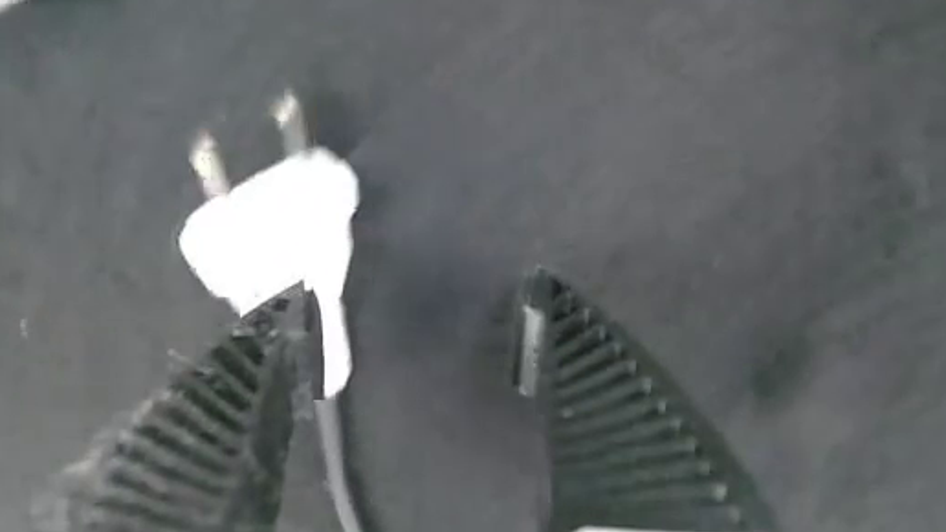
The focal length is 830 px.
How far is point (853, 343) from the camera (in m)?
0.150
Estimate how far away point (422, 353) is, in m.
0.146
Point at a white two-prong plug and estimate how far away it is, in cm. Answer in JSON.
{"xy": [264, 235], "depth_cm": 13.5}
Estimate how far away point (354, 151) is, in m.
0.131
